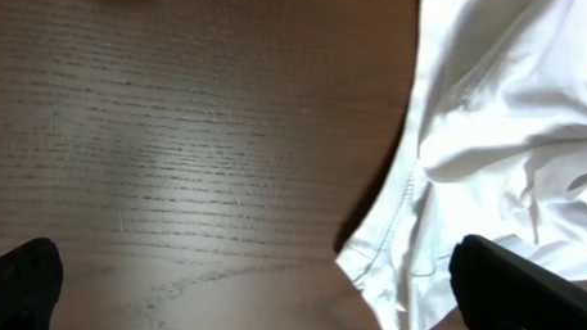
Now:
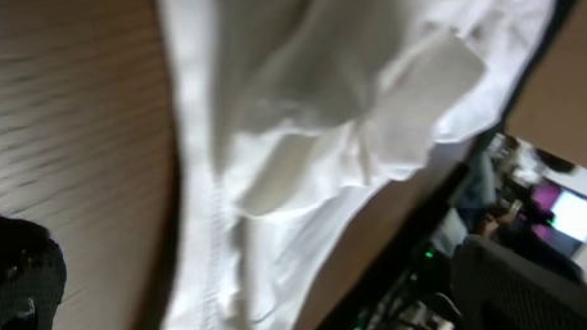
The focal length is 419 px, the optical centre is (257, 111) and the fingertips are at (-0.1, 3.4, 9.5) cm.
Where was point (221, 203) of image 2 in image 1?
[416, 169]
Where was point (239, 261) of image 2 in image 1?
[415, 225]
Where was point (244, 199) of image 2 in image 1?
[431, 170]
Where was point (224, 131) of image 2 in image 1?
[430, 115]
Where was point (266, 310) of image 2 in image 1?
[424, 270]
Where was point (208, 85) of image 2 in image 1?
[429, 90]
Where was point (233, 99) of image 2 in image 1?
[439, 101]
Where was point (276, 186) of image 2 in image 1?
[453, 172]
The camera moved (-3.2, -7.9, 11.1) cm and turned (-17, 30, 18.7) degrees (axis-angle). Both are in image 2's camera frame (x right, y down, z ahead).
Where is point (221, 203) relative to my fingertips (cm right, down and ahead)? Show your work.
Same point in image 1: (416, 169)
Lens distortion: small
Without the rotation = (416, 169) rotated by (17, -30, -18.7) degrees = (181, 27)
Parallax in y = 27 − 203 = -176 px
Pixels from centre = 27 − 111 = -84 px
Depth = (focal length × move down − pixels from centre × move ahead) / parallax = (419 × (-7.9) − (-84) × 11.1) / (-176) = (-3310.1 − (-932.4)) / (-176) = -2377.7 / (-176) = 13.5 cm
Right of the camera = (x − centre x) × depth / focal length = (221 − 257) × 13.5 / 419 = -1.2 cm
Down from the camera = (y − centre y) × depth / focal length = (203 − 111) × 13.5 / 419 = 3.0 cm
From the fingertips = (right, down, depth) − fingertips = (-1.2, 3.0, 13.5) − (-0.1, 3.4, 9.5) = (-1.1, -0.4, 4.0) cm
Between the fingers? no
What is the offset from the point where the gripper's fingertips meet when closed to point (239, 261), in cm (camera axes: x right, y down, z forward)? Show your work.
Same point in image 1: (415, 225)
Lens distortion: small
Without the rotation = (415, 225) rotated by (17, -30, -18.7) degrees = (195, 77)
Parallax in y = 77 − 261 = -184 px
Pixels from centre = 77 − 111 = -34 px
Depth = (focal length × move down − pixels from centre × move ahead) / parallax = (419 × (-7.9) − (-34) × 11.1) / (-184) = (-3310.1 − (-377.4)) / (-184) = -2932.7 / (-184) = 15.9 cm
Right of the camera = (x − centre x) × depth / focal length = (239 − 257) × 15.9 / 419 = -0.7 cm
Down from the camera = (y − centre y) × depth / focal length = (261 − 111) × 15.9 / 419 = 5.7 cm
From the fingertips = (right, down, depth) − fingertips = (-0.7, 5.7, 15.9) − (-0.1, 3.4, 9.5) = (-0.6, 2.3, 6.4) cm
Between the fingers? no
